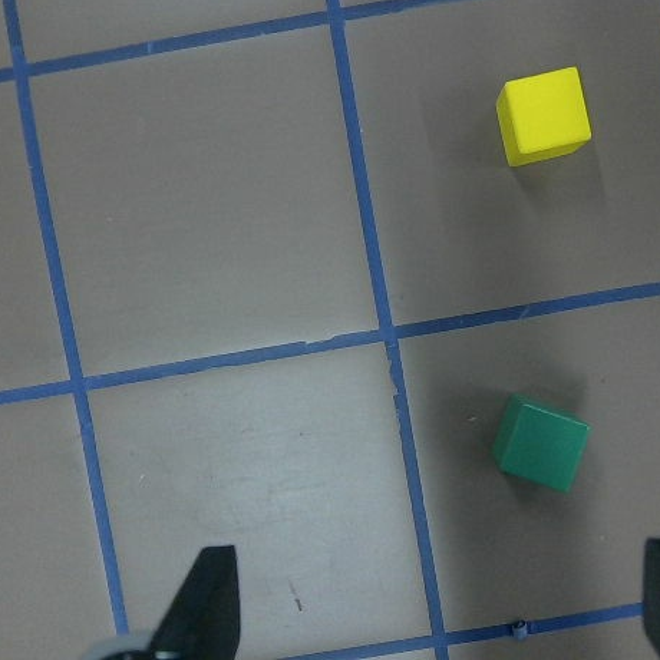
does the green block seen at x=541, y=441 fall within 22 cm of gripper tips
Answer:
Nope.
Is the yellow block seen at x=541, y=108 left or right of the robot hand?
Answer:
Right, as far as I can tell.
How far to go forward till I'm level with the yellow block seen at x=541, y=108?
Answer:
Approx. 30.3 cm.
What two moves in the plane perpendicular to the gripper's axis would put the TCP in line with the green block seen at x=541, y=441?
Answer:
Go 9.2 cm to the right and 5.8 cm down.
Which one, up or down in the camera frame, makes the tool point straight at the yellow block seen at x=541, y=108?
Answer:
I'd say up.
